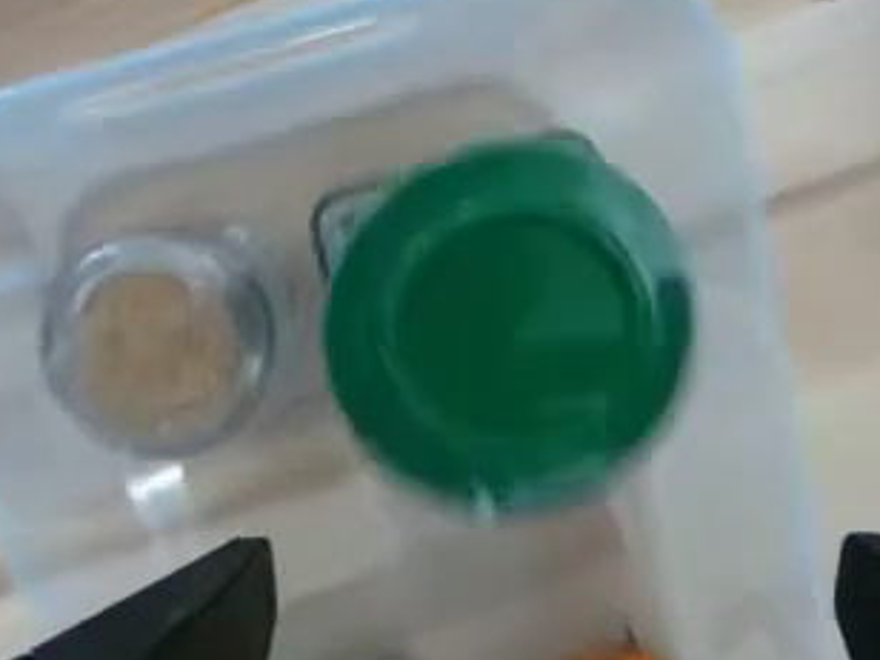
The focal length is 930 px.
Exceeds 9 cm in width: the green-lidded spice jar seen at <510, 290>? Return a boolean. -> false
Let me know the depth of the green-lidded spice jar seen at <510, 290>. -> 103 mm
